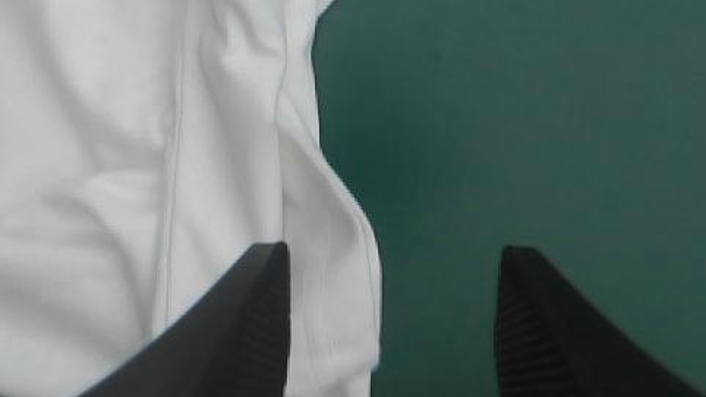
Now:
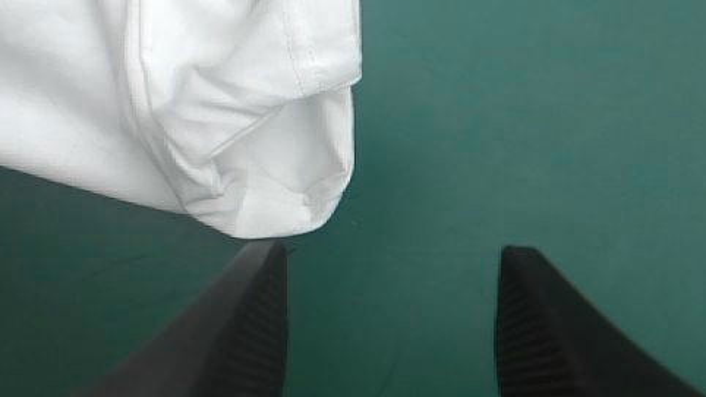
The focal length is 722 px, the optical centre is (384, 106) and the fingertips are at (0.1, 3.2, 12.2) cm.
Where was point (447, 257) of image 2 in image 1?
out of view
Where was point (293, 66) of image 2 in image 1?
[312, 364]
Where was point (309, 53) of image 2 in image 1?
[329, 352]
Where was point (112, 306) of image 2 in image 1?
out of view
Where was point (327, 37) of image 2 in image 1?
[346, 339]
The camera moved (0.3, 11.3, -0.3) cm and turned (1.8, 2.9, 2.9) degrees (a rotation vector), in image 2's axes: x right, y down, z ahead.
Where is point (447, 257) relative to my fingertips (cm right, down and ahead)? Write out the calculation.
Match in image 1: out of view, so can't triangulate
Depth ≈ 28.3 cm
Right of the camera = (x - centre x) × depth / focal length = (447 - 384) × 28.3 / 722 = 2.5 cm
Down from the camera = (y - centre y) × depth / focal length = (257 - 106) × 28.3 / 722 = 5.9 cm
Offset = (right, down, depth) - fingertips = (2.5, 5.9, 28.3) - (0.1, 3.2, 12.2) = (2.4, 2.7, 16.1) cm
Between the fingers? no
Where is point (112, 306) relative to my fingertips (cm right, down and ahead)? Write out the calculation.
Match in image 1: out of view, so can't triangulate
Depth ≈ 27.1 cm
Right of the camera = (x - centre x) × depth / focal length = (112 - 384) × 27.1 / 722 = -10.2 cm
Down from the camera = (y - centre y) × depth / focal length = (306 - 106) × 27.1 / 722 = 7.5 cm
Offset = (right, down, depth) - fingertips = (-10.2, 7.5, 27.1) - (0.1, 3.2, 12.2) = (-10.3, 4.3, 14.9) cm
Between the fingers? no
